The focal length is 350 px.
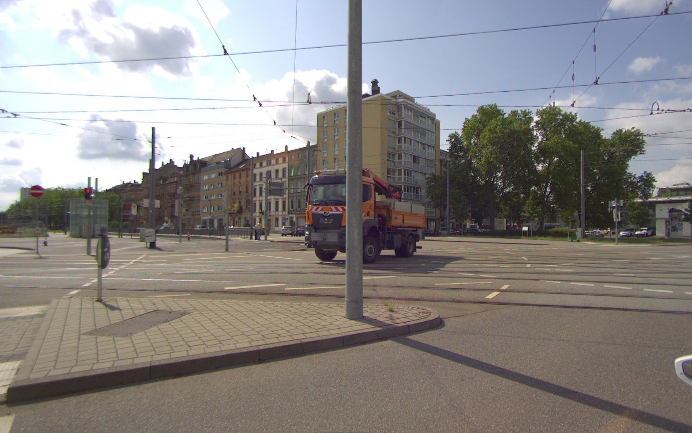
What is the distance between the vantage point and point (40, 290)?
747 cm

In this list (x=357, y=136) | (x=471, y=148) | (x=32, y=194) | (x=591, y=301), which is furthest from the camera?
(x=471, y=148)

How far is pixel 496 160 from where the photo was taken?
49.2 metres

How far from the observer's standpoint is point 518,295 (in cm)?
714

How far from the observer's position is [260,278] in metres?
9.12

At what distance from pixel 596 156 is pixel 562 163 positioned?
521cm

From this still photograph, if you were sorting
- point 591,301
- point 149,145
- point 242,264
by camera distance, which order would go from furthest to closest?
1. point 149,145
2. point 242,264
3. point 591,301

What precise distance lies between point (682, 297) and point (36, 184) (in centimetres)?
2441

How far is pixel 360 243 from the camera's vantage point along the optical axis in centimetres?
514

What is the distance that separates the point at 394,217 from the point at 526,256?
6467mm

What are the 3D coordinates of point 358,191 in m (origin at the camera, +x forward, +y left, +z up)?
(5.05, -0.13, 0.38)

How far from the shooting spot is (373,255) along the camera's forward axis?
14.1 m

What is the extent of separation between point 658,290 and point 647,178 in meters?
61.7

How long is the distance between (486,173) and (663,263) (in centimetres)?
4704

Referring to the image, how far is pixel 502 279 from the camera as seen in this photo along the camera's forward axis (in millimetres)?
9118

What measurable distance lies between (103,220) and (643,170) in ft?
254

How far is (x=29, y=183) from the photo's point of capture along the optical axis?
56.8 feet

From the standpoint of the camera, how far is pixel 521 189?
180 feet

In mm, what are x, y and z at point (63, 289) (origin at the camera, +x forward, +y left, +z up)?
(7741, 6225, -1464)

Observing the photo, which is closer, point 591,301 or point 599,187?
point 591,301

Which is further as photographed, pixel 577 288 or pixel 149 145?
pixel 149 145

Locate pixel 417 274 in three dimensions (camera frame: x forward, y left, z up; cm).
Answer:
(982, -191, -148)

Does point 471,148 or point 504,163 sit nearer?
point 504,163
